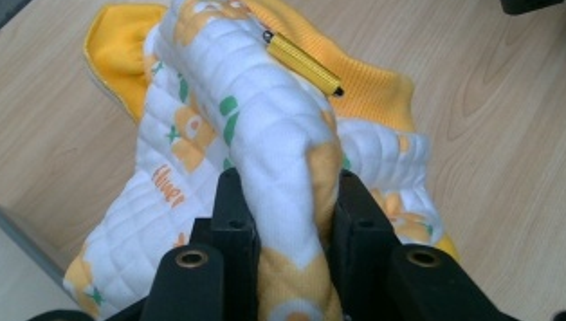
<question>When you look at this photo, can you tell me which of the two, the quilted baby garment at <260, 139> or point <145, 26>, is positioned farther away from the camera that took it?</question>
<answer>Point <145, 26></answer>
<question>When you look at this photo, can you tell me which of the two, point <17, 273> or point <238, 251>, is positioned farther away from the camera that took it?</question>
<answer>Point <17, 273></answer>
<question>When you look at this photo, can you tell me which of the two, point <45, 29> or point <498, 247>, is positioned farther away from the camera that took it?</question>
<answer>Point <45, 29></answer>
<question>Looking at this photo, what's the depth of point <67, 233>?</question>
<answer>32 centimetres</answer>
